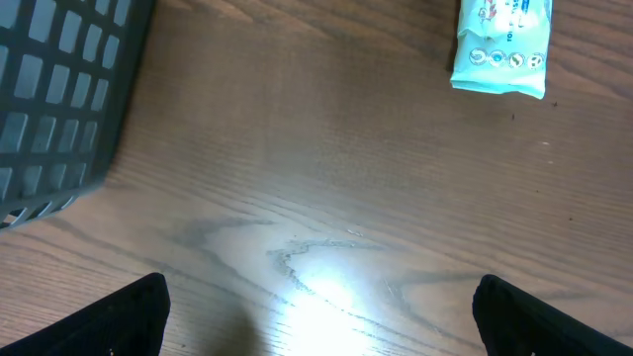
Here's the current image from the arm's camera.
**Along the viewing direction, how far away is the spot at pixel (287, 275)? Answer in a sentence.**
Relative to the camera, the spot at pixel (287, 275) sits at a depth of 31.3 cm.

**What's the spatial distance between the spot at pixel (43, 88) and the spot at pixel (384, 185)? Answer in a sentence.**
From the spot at pixel (43, 88) to the spot at pixel (384, 185) it is 26.9 cm.

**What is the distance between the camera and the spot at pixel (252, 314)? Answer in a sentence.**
The spot at pixel (252, 314) is at a depth of 31.7 cm.

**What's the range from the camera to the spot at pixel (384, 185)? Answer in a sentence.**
The distance between the lens and the spot at pixel (384, 185) is 30.5 cm.

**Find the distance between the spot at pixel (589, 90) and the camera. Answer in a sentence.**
The camera is separated from the spot at pixel (589, 90) by 29.3 cm.

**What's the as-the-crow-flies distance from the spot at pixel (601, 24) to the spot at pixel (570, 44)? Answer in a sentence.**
The distance of the spot at pixel (601, 24) from the spot at pixel (570, 44) is about 3.2 cm.

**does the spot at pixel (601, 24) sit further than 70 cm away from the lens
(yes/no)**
No.

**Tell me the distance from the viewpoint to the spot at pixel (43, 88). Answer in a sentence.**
Along the camera's viewing axis, the spot at pixel (43, 88) is 20.6 cm out.

